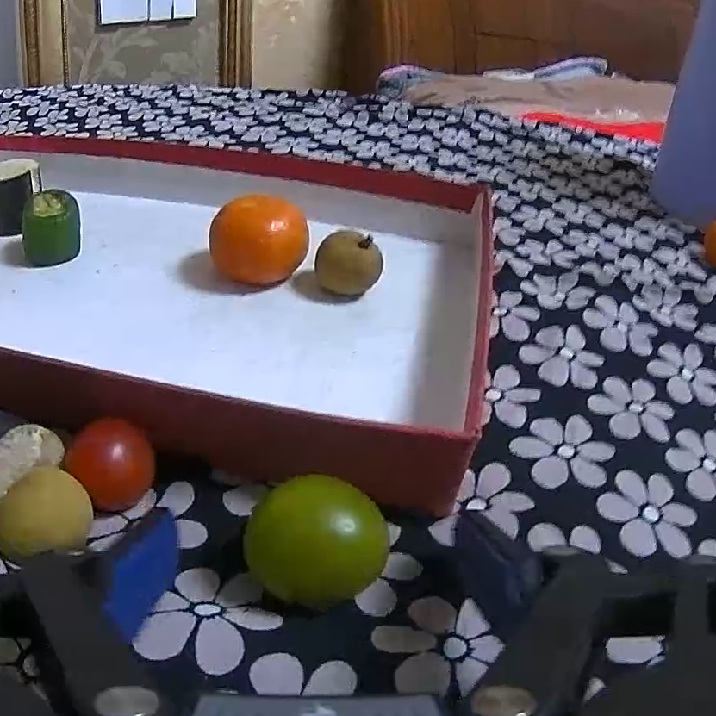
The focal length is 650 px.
[request] Scanning sideways across the image, starting from which edge, right or left, would the red tomato seen at (111, 461) turn up sooner?
[reply] Left
[request] Turned a quarter turn clockwise, would the small orange seen at (259, 235) sit above the red tomato seen at (111, 461) in the picture?
[reply] No
[request] With the origin at the green-yellow fruit seen at (44, 511) and x increasing to the left in the image, is the small orange seen at (259, 235)'s x coordinate negative or positive?
[reply] Negative
[request] Would the NumPy slice img[:, :img.shape[1] // 2] include the green-yellow fruit seen at (44, 511)?
[reply] Yes
